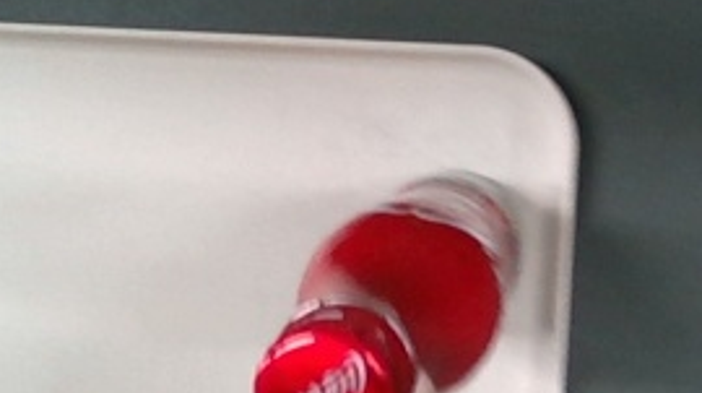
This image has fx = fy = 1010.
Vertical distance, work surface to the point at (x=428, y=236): 3.7 in
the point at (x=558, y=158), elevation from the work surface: 0.0 in
